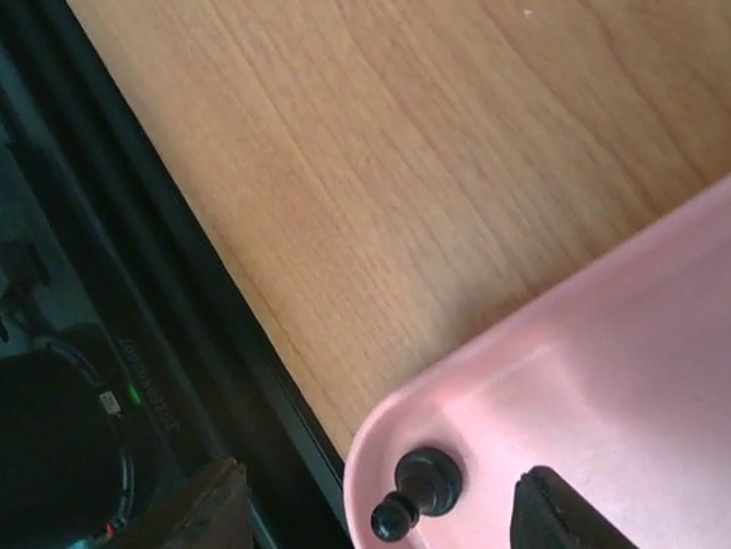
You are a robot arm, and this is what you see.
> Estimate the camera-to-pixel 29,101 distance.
192 millimetres
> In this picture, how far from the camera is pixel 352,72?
132 millimetres
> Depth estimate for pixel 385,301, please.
136 millimetres
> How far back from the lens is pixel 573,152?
110 millimetres
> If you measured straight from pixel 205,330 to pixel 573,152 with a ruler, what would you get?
113 millimetres
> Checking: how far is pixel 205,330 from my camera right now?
173 millimetres
